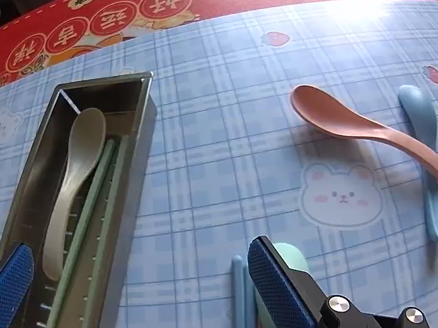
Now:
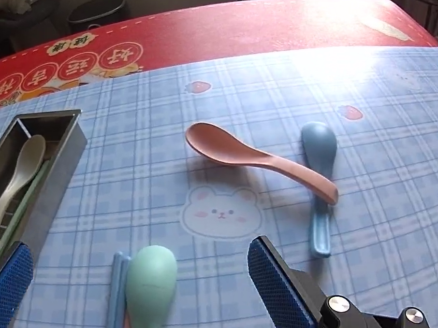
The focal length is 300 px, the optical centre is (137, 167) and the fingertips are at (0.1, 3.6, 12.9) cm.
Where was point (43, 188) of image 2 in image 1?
[128, 180]
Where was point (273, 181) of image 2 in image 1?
[385, 155]
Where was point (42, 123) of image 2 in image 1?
[90, 93]
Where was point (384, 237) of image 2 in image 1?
out of view
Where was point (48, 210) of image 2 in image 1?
[131, 207]
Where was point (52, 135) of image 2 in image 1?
[107, 106]
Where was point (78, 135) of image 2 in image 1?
[150, 104]
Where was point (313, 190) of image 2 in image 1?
[423, 164]
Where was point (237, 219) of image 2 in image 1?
[359, 202]
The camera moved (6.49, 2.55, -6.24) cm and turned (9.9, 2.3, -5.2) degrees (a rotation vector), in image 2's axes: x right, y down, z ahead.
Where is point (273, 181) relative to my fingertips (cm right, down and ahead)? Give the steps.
Match in image 1: (385, 155)
Lens distortion: too large to triangulate
Estimated depth ≈ 23.9 cm
Right of the camera ≈ 11.7 cm
Down from the camera ≈ 1.2 cm
Offset = (right, down, depth) - fingertips = (11.7, 1.2, 23.9) - (0.1, 3.6, 12.9) = (11.6, -2.4, 11.0) cm
Would the fingertips close on that exact spot? no
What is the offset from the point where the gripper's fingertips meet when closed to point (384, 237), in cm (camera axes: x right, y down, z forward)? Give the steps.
Match in image 1: out of view, so can't triangulate
Estimated depth ≈ 17.3 cm
Right of the camera ≈ 19.8 cm
Down from the camera ≈ 5.6 cm
Offset = (right, down, depth) - fingertips = (19.8, 5.6, 17.3) - (0.1, 3.6, 12.9) = (19.7, 2.0, 4.4) cm
Would the fingertips close on that exact spot? no
